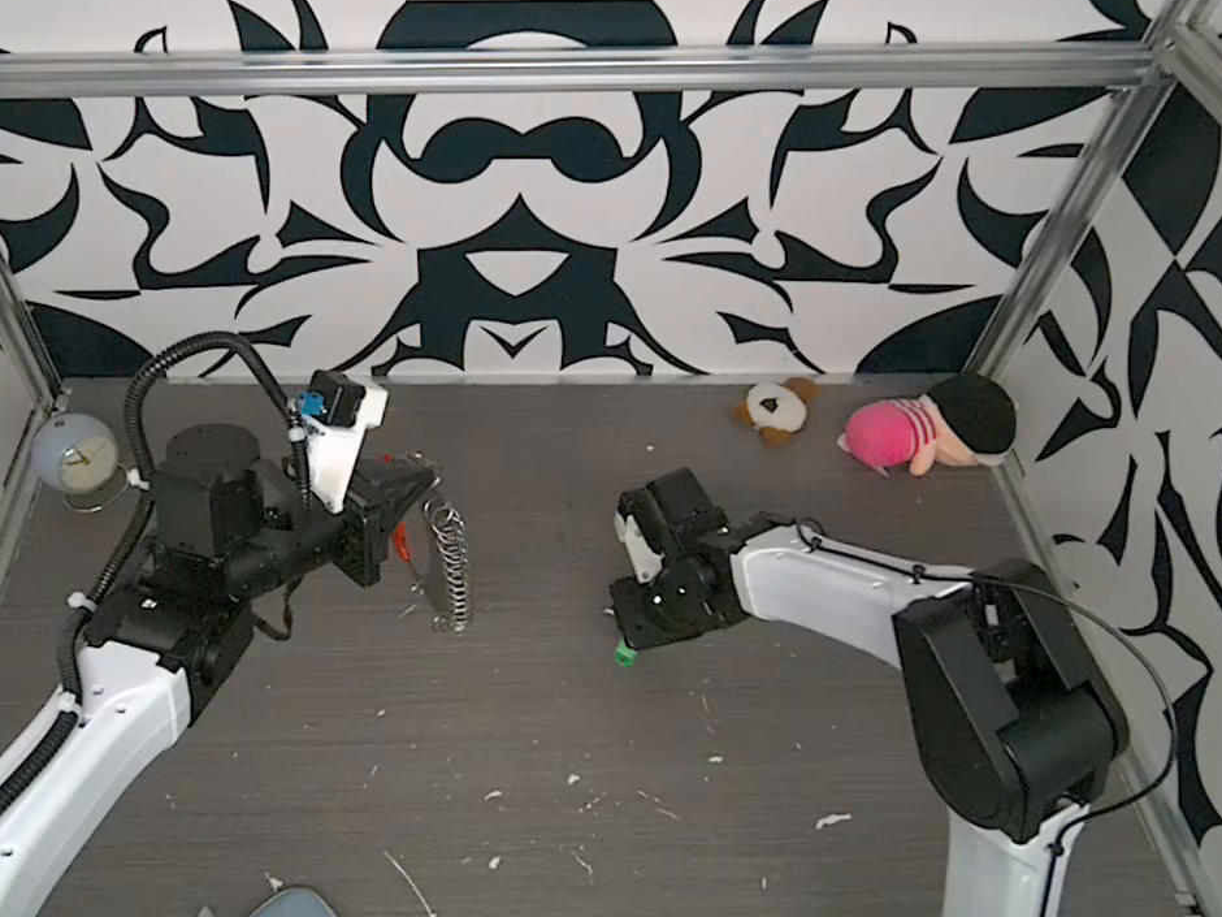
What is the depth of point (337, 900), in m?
0.839
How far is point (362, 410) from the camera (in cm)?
67.1
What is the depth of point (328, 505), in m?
0.690
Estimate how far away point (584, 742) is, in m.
0.941
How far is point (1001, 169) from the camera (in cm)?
106.6
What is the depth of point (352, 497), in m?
0.685
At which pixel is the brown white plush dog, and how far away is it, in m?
(775, 412), 1.183 m
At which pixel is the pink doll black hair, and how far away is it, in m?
(965, 419), 1.120 m
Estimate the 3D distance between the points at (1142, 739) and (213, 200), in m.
1.119
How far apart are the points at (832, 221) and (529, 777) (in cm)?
70.5
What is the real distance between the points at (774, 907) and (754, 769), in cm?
12.1
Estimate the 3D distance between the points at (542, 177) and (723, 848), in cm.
70.4
